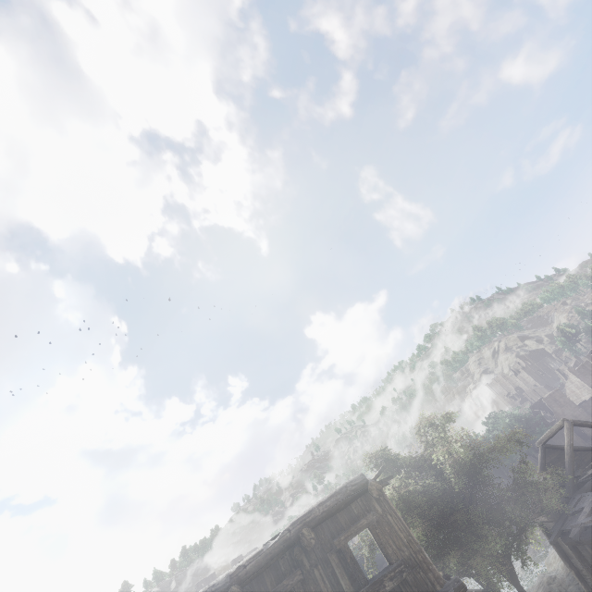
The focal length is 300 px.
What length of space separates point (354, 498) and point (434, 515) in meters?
11.6

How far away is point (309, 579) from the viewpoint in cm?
750

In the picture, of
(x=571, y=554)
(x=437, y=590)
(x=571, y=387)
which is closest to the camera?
(x=437, y=590)

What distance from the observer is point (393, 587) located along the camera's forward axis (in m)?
7.21

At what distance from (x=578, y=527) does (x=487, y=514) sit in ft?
21.6

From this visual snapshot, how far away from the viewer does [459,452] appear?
15.8m

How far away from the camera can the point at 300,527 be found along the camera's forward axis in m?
8.11

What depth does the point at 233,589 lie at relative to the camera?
745cm

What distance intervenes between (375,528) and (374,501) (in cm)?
61

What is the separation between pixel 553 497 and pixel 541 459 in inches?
331

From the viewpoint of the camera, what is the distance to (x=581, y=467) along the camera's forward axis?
891 inches

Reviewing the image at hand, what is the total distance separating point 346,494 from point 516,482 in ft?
59.6

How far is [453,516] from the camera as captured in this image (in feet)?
56.2

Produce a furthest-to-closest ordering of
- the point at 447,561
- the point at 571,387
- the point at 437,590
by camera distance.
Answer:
the point at 571,387 > the point at 447,561 > the point at 437,590

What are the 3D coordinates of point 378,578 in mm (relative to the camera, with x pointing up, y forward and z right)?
(-6992, 7324, 2048)

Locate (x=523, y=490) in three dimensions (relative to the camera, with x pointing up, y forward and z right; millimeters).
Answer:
(-11933, 18141, 13917)

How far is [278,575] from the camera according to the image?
25.0ft

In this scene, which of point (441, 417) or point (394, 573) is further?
point (441, 417)

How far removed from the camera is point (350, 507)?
27.5ft

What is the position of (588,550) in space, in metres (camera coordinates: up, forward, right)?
(-15.27, 17.73, 17.54)

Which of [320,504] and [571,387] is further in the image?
[571,387]

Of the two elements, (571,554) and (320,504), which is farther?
(571,554)

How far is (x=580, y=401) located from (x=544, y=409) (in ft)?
27.0
